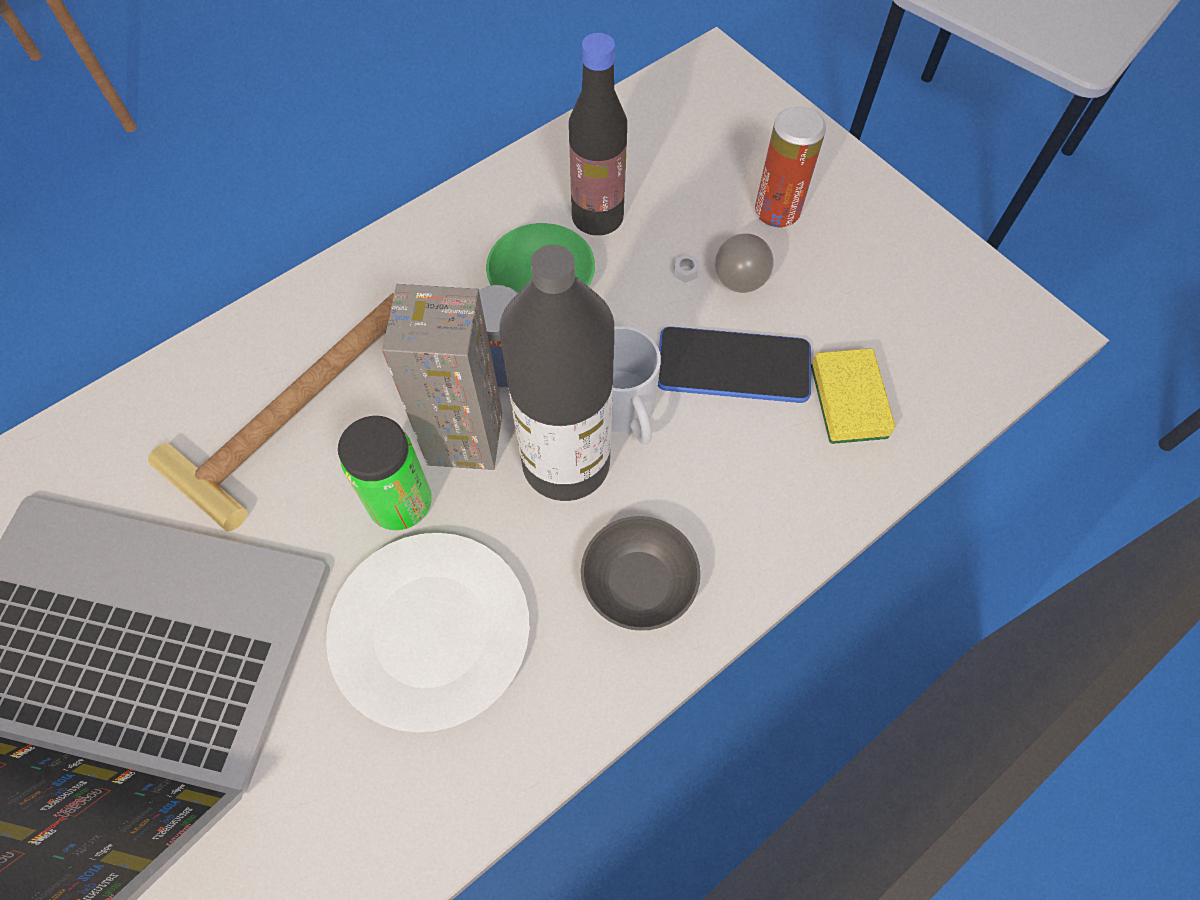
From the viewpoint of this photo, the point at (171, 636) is 0.792 m away.
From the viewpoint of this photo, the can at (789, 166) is 0.929 m away.
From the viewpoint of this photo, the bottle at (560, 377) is 0.659 m away.
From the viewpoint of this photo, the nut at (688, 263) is 0.988 m away.
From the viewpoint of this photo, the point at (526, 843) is 1.430 m away.
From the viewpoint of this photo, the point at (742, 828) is 1.442 m away.
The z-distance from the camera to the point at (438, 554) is 0.829 m.
